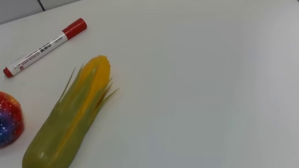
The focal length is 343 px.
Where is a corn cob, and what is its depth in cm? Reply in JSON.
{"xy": [68, 127], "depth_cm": 42.7}
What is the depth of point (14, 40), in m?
0.600
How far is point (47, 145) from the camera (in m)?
0.413
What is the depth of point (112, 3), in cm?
64.2
